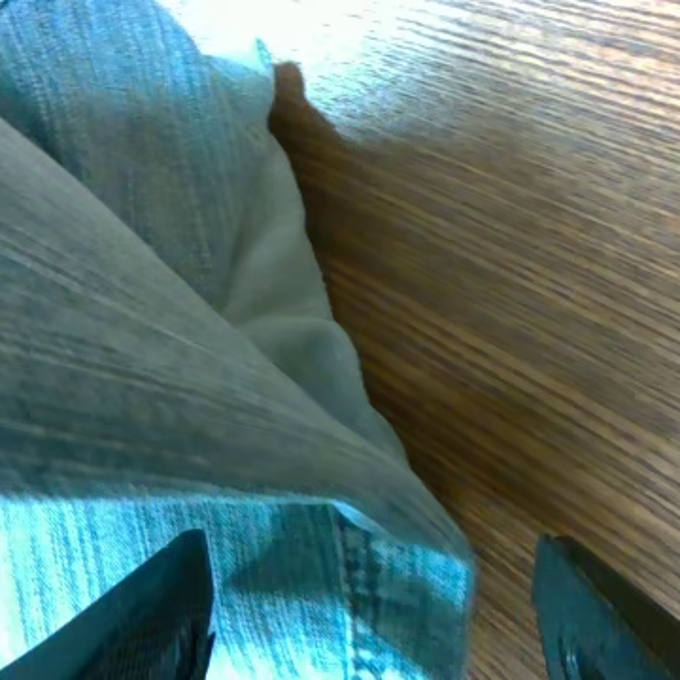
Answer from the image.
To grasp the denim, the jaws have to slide left.
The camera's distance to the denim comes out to 0.07 metres.
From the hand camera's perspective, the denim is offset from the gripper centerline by 0.04 metres up.
